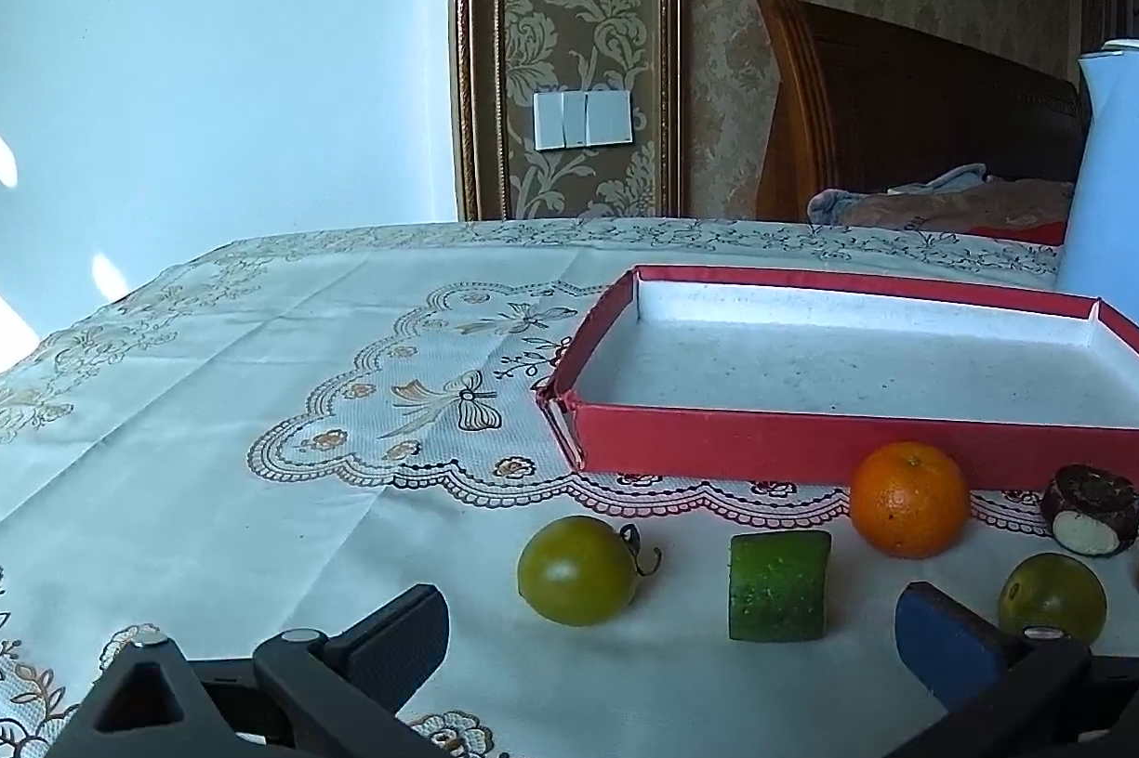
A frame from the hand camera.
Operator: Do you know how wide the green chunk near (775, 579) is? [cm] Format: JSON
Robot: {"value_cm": 2.6}
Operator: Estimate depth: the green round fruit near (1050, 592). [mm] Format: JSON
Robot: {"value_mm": 177}
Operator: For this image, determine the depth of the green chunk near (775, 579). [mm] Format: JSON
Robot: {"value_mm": 185}
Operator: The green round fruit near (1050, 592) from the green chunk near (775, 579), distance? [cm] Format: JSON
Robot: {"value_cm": 8.2}
